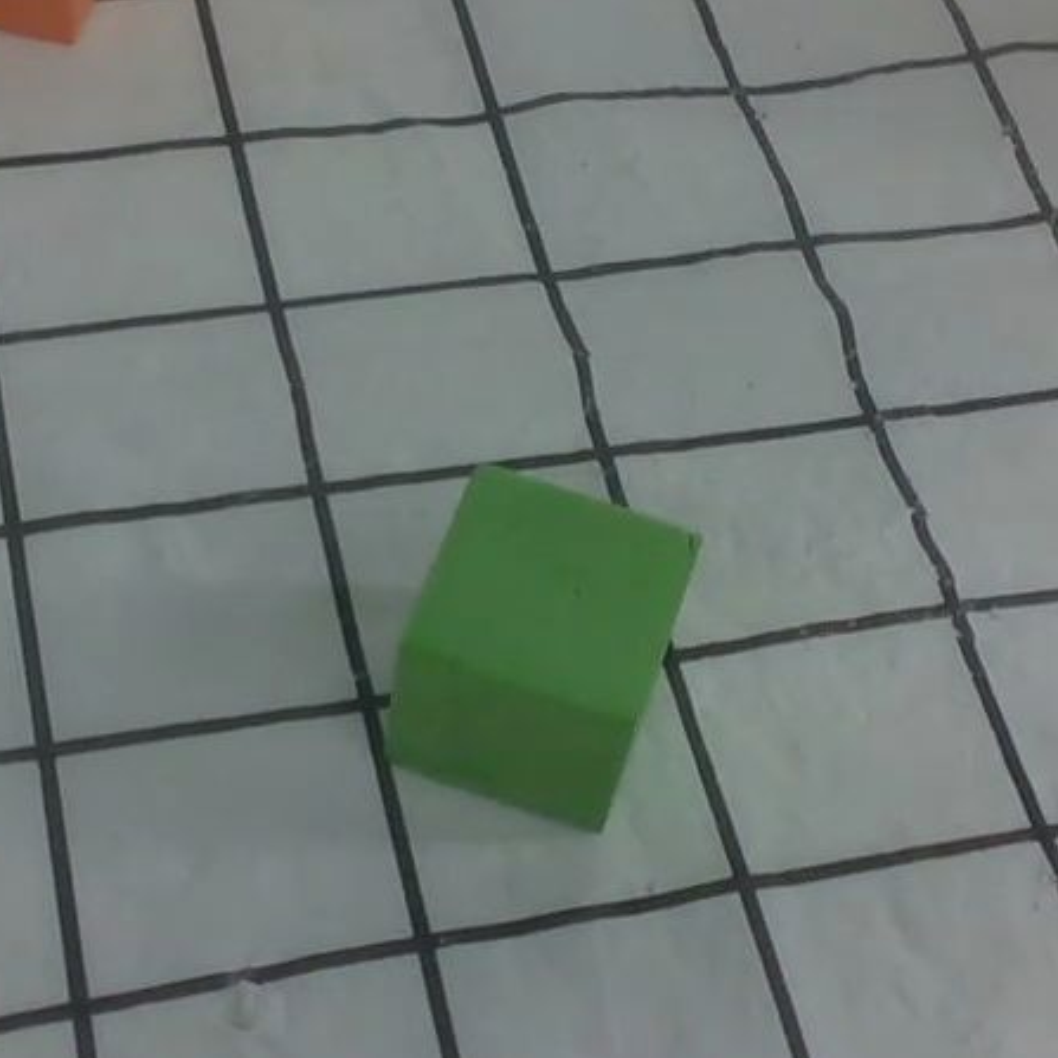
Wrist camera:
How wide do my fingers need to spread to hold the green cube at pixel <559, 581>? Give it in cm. 3.4 centimeters
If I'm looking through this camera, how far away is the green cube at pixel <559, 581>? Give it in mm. 294 millimeters
